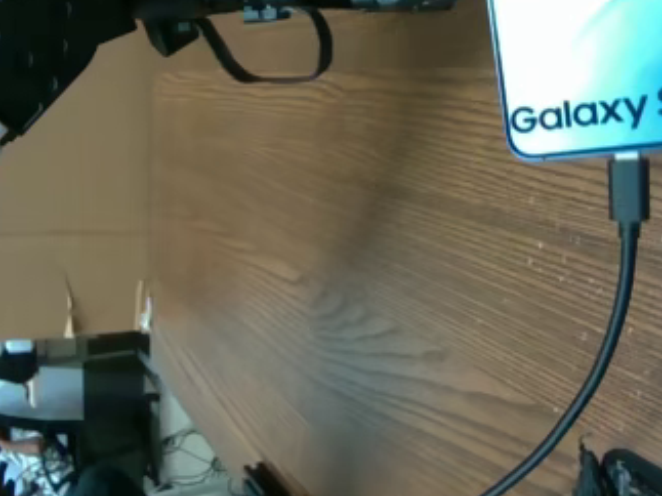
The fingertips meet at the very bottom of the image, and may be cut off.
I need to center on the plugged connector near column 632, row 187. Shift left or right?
Right, no doubt.
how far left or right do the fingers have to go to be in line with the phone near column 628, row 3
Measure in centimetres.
Maybe 10 centimetres right.
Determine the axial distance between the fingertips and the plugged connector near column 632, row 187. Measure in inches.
Around 5 inches to go.
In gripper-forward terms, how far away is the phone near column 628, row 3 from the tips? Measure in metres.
0.14 metres in the pointing direction.
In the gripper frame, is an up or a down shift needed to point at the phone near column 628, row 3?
Move up.
